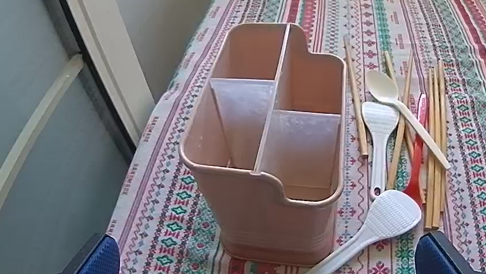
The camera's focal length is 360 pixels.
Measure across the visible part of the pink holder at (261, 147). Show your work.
Actual size: about 20.1 cm
Edges: (258, 261), (266, 24)
Size in pixels = sqrt((266 - 258)^2 + (261 - 24)^2) = 237 px
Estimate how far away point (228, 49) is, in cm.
28.8
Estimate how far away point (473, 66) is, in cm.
44.9
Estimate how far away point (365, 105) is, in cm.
40.0
